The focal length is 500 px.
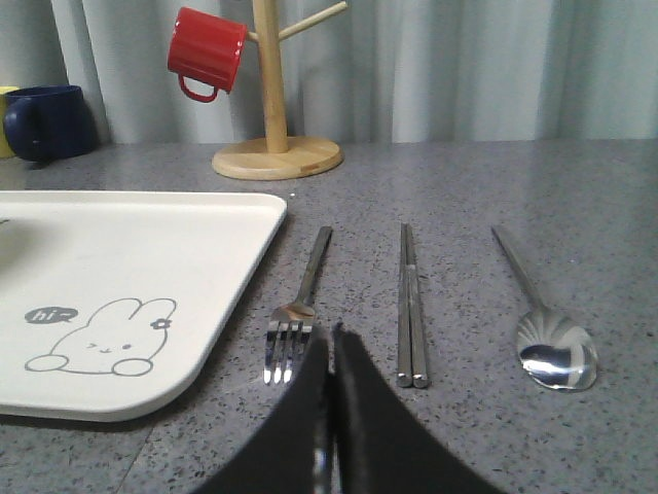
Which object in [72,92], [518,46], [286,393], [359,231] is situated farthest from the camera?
[72,92]

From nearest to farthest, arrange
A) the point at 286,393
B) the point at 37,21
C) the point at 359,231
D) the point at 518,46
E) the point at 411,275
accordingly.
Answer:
the point at 286,393
the point at 411,275
the point at 359,231
the point at 518,46
the point at 37,21

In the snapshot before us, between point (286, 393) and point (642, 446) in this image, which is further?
point (642, 446)

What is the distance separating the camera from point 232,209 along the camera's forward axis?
44.7cm

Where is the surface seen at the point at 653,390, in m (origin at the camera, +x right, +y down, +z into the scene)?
(0.148, 0.070, 0.231)

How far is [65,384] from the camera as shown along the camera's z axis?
248mm

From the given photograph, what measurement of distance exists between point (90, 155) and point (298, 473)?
65.7 cm

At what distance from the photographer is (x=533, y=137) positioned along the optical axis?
0.630 m

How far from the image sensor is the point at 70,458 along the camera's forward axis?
208 mm

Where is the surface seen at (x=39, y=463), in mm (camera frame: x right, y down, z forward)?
(-116, 93, 207)

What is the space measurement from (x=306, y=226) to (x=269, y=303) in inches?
4.55

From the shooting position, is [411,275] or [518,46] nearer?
[411,275]

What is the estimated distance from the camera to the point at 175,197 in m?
0.459

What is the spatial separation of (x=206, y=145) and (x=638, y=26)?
20.80 inches

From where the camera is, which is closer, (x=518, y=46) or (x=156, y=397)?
(x=156, y=397)

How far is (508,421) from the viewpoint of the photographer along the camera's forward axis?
8.56 inches

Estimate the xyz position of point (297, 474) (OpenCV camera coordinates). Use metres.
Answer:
(-0.004, 0.030, 0.065)

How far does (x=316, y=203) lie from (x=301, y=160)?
0.103 m

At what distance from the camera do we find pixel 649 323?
10.94 inches

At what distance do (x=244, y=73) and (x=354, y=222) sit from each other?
12.93 inches

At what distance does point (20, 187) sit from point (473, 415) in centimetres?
51.1

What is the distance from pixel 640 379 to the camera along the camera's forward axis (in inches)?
9.38

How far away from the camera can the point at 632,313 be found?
28.8cm
